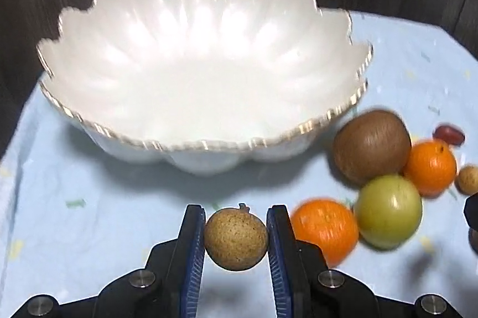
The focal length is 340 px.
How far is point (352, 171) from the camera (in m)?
0.235
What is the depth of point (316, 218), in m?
0.192
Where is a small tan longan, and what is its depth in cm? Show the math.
Position in the image: (236, 239)
Endpoints: (227, 207), (244, 270)
Size in pixels = sqrt((244 - 227)**2 + (270 - 207)**2) = 65 px
True size ~ 2.3 cm
Distance = focal length * true size / size in pixels = 340 * 2.3 / 65 = 12.0 cm
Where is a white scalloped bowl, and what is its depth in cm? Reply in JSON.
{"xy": [203, 77], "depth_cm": 33.2}
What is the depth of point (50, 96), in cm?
20.2
